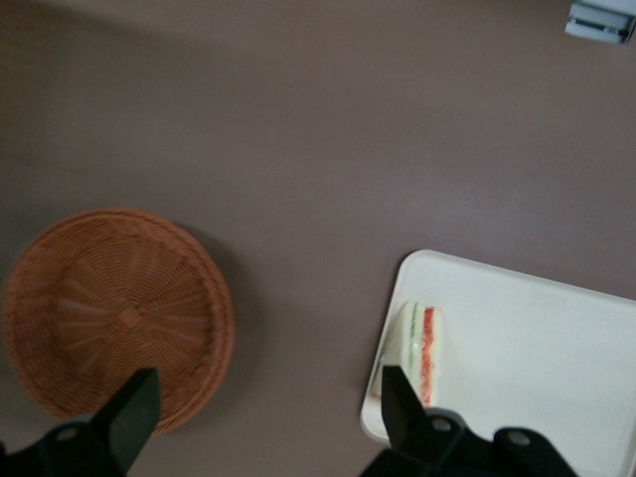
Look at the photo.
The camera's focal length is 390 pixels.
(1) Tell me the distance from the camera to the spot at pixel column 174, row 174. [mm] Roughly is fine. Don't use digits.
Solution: five hundred seventeen millimetres
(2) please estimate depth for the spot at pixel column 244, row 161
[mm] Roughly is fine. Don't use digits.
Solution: five hundred fifteen millimetres
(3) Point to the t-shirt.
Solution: can't see any t-shirt
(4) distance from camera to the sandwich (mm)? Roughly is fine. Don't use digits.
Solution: five hundred twelve millimetres
